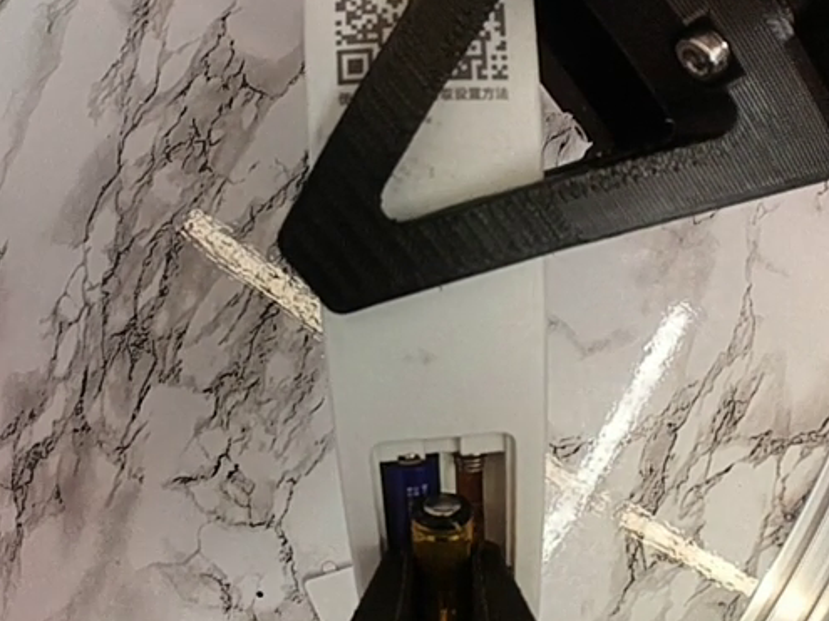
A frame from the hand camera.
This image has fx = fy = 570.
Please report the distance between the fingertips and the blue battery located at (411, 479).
Looks like 0.020 m.
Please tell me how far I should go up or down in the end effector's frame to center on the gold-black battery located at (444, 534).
Shift 0.014 m up to line up.
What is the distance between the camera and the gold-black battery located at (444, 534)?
The gold-black battery located at (444, 534) sits about 0.085 m away.
